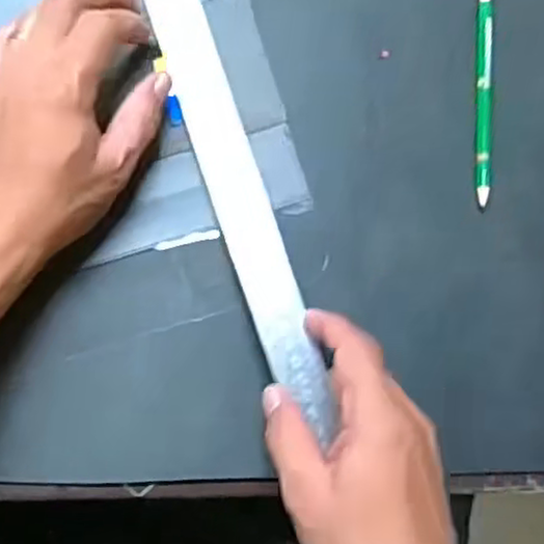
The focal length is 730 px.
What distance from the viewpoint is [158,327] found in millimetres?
412

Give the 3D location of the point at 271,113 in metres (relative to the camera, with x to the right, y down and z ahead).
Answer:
(-0.002, -0.089, 0.444)

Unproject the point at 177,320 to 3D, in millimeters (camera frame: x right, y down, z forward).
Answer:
(-55, 28, 413)

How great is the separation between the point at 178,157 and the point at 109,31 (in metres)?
0.075

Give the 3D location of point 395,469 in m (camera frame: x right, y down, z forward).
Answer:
(0.055, 0.089, 0.324)

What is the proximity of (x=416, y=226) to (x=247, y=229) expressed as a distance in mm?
109

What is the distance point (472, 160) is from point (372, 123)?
2.48 inches

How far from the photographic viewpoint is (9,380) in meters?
0.395

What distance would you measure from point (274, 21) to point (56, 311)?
21.3 centimetres

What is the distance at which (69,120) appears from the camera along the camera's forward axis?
1.186 ft

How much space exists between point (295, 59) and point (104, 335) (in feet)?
0.650

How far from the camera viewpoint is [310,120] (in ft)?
1.503

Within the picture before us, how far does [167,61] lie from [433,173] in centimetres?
16.9

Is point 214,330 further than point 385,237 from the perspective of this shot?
No

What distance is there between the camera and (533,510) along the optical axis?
1.308 metres

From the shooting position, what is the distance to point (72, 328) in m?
0.407

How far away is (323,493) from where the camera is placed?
1.081 ft

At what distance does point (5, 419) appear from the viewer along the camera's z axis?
0.390m

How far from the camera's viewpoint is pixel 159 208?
425mm

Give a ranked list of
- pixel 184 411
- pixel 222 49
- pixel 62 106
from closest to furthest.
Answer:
pixel 62 106, pixel 184 411, pixel 222 49

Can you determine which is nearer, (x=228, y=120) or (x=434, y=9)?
(x=228, y=120)

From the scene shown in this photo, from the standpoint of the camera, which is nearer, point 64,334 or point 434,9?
point 64,334

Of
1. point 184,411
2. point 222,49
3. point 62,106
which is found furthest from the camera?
point 222,49
